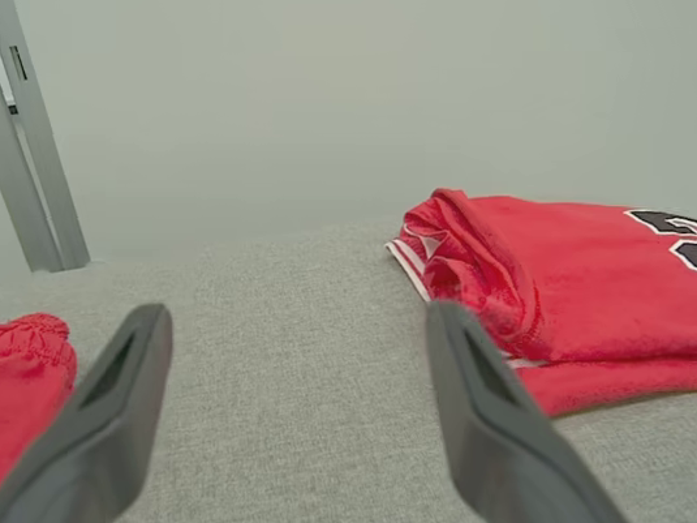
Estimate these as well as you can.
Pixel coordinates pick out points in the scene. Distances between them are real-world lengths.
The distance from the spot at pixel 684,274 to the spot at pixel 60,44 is 614 mm.
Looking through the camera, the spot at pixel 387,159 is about 792 mm away.
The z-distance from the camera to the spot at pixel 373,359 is 333 mm.
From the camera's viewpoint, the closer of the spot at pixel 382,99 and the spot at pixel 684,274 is the spot at pixel 684,274.
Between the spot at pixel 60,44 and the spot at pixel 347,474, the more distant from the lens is the spot at pixel 60,44.
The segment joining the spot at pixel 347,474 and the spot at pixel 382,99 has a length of 567 mm.
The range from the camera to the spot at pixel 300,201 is 793 mm.
